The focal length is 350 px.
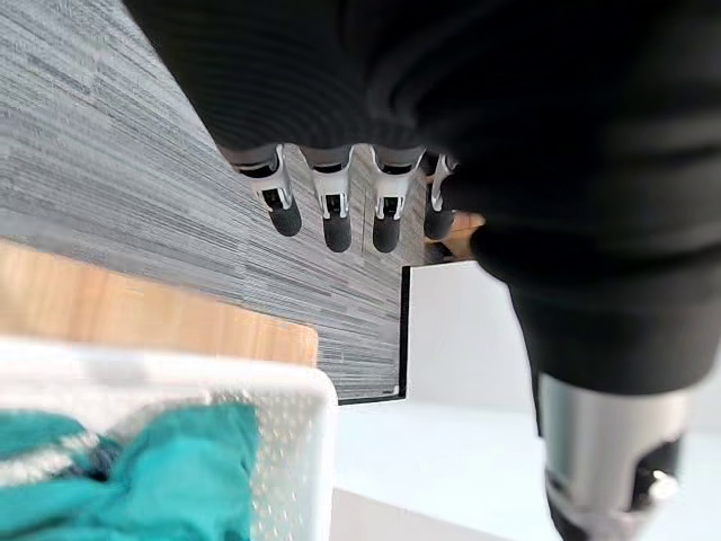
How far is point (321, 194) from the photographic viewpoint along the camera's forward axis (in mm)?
173

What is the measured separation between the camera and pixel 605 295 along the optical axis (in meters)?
0.059

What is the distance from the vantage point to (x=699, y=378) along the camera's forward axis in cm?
6.2

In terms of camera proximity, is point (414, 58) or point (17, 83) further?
point (17, 83)

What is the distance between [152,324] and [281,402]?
124 mm

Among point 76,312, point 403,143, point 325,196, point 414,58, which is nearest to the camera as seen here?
point 414,58

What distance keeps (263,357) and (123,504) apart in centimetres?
19.1

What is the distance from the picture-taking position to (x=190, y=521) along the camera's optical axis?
9.10 inches

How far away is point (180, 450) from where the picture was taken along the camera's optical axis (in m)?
0.241

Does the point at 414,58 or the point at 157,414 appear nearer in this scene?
the point at 414,58

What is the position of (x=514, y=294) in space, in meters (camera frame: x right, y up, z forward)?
(0.031, -0.001, 0.074)

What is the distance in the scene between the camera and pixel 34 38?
53.3cm

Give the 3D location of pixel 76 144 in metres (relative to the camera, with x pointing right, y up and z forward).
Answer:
(-0.487, 0.244, 0.587)

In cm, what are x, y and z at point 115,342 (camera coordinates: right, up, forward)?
(-18.8, -3.8, 26.4)

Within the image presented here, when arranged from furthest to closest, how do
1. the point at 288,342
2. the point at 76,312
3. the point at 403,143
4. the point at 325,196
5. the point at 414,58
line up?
the point at 288,342 → the point at 76,312 → the point at 325,196 → the point at 403,143 → the point at 414,58

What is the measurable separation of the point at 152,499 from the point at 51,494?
0.174 ft

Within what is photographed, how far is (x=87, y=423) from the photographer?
8.52 inches

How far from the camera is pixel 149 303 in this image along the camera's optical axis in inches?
11.35

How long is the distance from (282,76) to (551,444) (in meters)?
0.098

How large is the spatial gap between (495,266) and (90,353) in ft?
0.580

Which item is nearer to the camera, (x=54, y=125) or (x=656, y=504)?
(x=656, y=504)

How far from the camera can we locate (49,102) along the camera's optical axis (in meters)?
0.554

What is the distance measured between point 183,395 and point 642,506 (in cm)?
27.3
